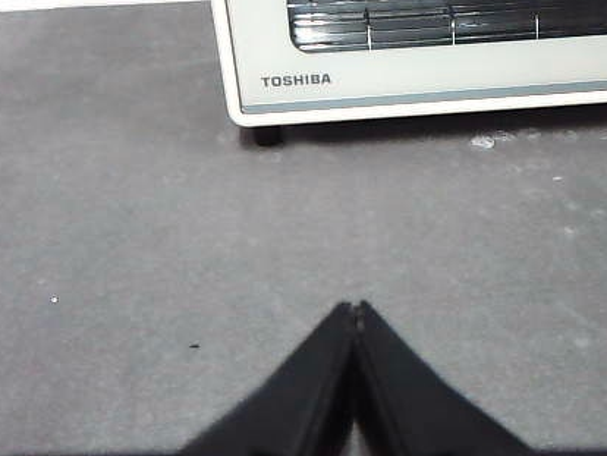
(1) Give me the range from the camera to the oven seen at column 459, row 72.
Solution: Roughly 393 mm from the viewpoint.
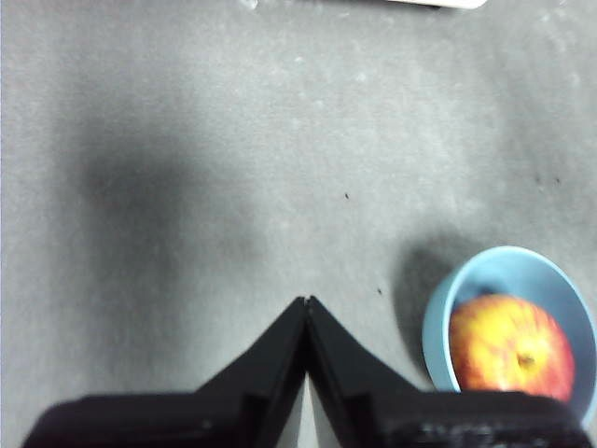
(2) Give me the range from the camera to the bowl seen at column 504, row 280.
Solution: Roughly 300 mm from the viewpoint.
